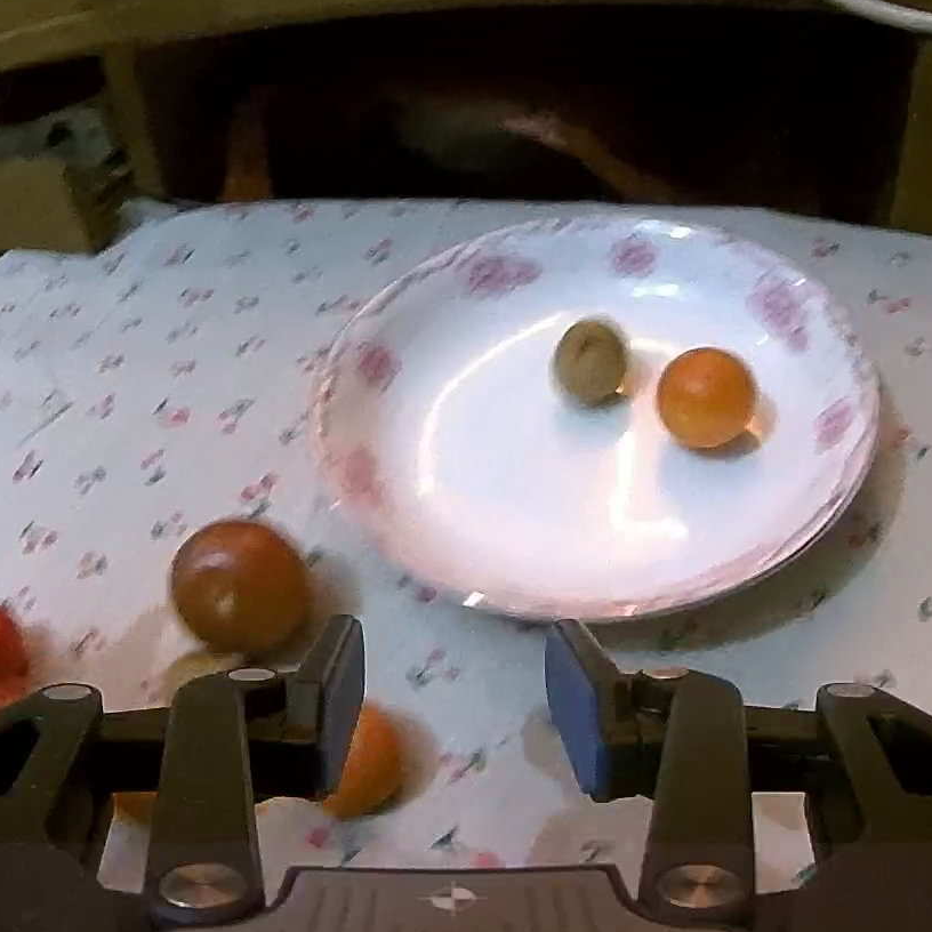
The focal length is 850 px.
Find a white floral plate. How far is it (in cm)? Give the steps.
Pixel: (523, 501)
Edges: (312, 418), (877, 418)
Size in pixels = 877 − 312 = 565 px
True size ≈ 17.9 cm
Depth = focal length × true size / size in pixels = 850 × 17.9 / 565 = 26.9 cm
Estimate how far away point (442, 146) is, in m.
0.492
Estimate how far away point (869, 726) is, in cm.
7.8
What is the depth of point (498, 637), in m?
0.242
